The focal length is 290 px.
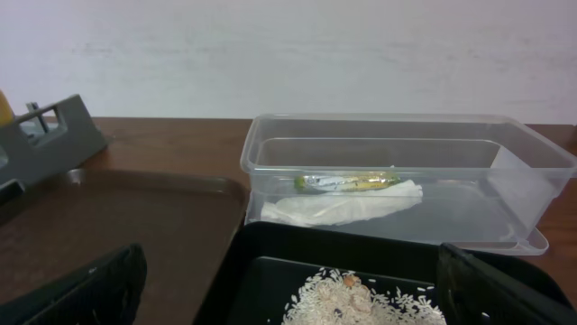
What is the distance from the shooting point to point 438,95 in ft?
1.889

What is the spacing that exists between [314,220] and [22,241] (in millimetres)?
328

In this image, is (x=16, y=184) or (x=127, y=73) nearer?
(x=16, y=184)

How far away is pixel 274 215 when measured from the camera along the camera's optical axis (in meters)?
0.313

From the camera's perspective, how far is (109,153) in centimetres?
50.6

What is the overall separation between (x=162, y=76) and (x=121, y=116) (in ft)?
0.476

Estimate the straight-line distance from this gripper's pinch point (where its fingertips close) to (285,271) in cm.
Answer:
20.9

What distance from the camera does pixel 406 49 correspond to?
0.537 m

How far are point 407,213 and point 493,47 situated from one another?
39.8 cm

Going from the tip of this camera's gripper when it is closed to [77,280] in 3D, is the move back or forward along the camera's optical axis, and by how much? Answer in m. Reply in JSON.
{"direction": "back", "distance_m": 0.024}

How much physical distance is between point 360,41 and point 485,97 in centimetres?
27.7

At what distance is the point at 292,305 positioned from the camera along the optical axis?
0.258 meters

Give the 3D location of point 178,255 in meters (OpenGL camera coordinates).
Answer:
(-0.114, -0.099, -0.309)

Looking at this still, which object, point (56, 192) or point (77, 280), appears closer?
point (77, 280)

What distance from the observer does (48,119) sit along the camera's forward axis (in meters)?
0.449

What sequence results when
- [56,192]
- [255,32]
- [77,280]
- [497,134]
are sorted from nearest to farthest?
1. [77,280]
2. [497,134]
3. [56,192]
4. [255,32]

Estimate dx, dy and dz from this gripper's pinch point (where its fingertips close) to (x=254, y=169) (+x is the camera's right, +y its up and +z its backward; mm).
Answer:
(-28, 28, -170)

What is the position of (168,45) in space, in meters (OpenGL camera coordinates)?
(-0.227, 0.223, -0.561)

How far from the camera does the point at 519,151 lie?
0.332 metres

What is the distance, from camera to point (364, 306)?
0.254m

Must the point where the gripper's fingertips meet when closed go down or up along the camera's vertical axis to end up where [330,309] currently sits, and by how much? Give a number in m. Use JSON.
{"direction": "down", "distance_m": 0.094}

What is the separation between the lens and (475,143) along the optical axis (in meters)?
0.379

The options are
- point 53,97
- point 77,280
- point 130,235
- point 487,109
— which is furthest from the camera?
point 53,97

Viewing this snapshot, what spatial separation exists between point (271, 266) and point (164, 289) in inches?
4.06

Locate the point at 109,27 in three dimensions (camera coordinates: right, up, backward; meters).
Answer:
(-0.335, 0.254, -0.550)

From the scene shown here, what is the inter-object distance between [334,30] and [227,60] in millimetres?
210

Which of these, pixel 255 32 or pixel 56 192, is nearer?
pixel 56 192
